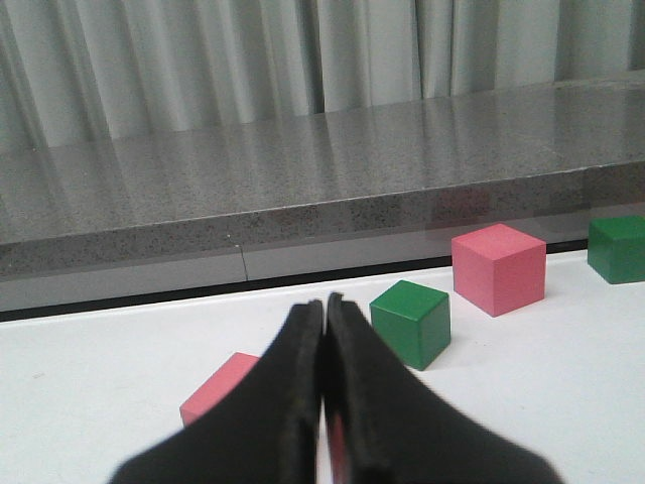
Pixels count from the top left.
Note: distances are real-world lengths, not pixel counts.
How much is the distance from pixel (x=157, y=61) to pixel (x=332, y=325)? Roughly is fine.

approx 42 inches

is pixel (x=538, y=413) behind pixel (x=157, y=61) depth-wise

No.

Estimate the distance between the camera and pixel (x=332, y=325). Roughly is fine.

Roughly 4 inches from the viewpoint.

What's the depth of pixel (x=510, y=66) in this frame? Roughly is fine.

Roughly 44 inches.

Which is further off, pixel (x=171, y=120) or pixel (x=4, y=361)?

Pixel (x=171, y=120) lies farther out.

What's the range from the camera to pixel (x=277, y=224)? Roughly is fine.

Its depth is about 21 inches.

